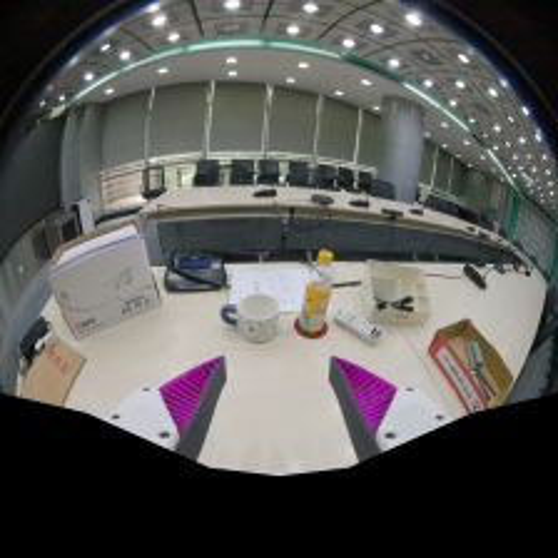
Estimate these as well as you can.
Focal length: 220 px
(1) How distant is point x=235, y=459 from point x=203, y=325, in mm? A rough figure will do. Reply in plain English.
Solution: Roughly 350 mm.
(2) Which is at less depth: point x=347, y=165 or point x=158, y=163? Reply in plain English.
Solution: Point x=158, y=163 is closer to the camera.
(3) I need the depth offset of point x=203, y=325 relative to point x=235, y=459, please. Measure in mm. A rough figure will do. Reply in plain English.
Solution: By about 269 mm.
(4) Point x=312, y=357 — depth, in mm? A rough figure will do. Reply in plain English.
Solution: 476 mm or so.
